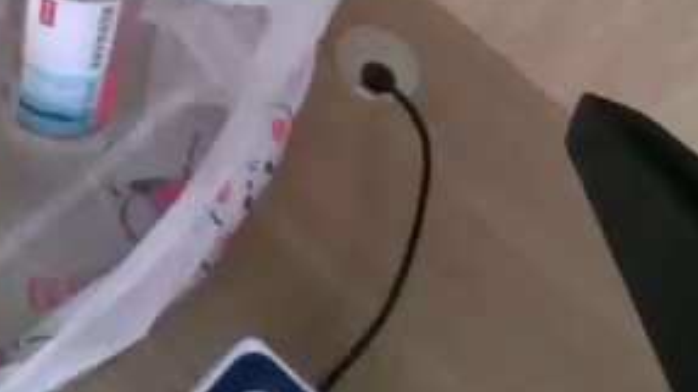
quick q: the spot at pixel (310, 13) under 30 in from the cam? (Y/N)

Y

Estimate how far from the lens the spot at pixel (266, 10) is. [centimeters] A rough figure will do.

The depth is 44 cm.

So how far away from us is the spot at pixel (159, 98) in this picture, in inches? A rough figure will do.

It's roughly 18 in from the lens.

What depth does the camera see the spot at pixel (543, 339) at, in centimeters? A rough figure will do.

Roughly 47 cm.

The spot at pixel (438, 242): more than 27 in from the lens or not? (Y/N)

N

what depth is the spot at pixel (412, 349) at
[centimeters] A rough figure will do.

The depth is 44 cm.

